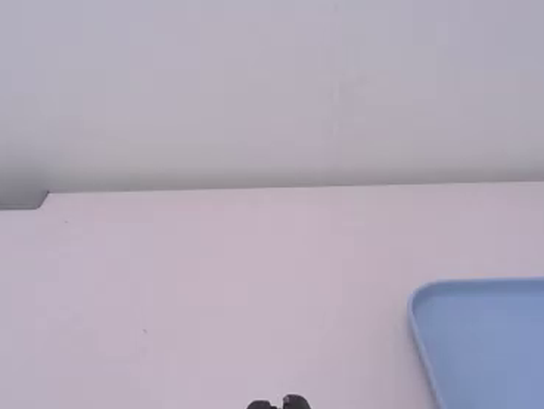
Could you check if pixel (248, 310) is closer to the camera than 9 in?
No
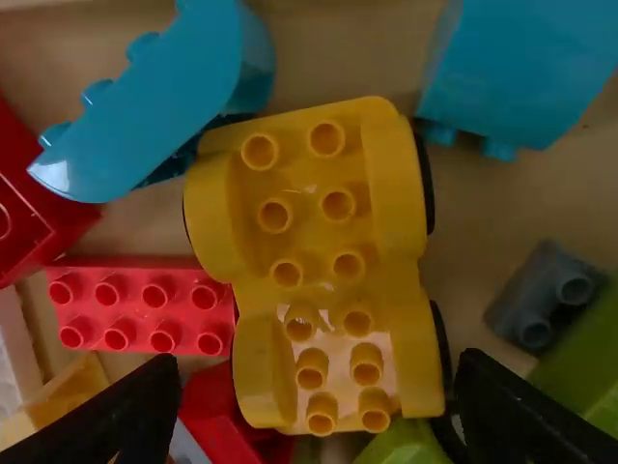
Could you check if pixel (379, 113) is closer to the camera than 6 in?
Yes
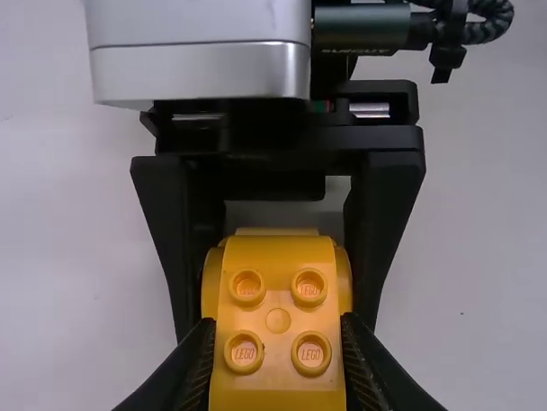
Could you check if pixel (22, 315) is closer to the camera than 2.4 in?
No
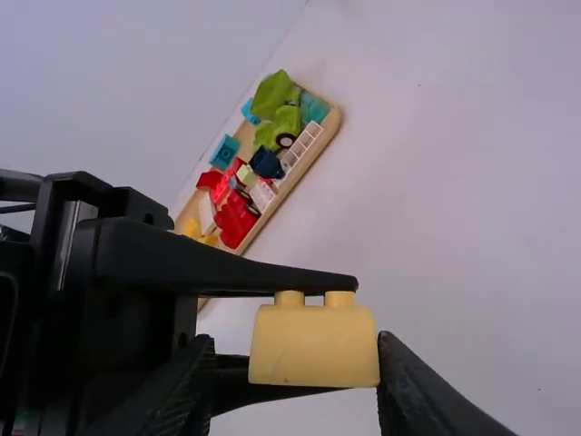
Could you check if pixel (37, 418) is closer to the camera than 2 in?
No
